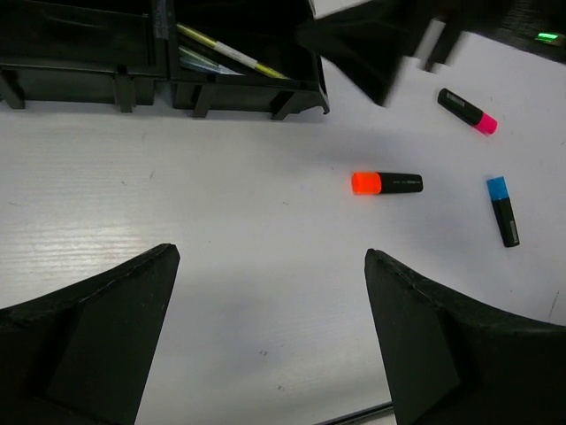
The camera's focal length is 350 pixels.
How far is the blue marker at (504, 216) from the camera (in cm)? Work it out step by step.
Physical size: about 10.4 cm
Edge pixels: (494, 178), (512, 246)
Size in the image = sqrt((512 - 494)^2 + (246 - 178)^2) = 70 px
Depth = focal length * physical size / size in the image = 350 * 10.4 / 70 = 52.0 cm
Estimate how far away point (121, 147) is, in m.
0.336
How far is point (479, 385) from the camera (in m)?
0.063
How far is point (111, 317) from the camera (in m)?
0.096
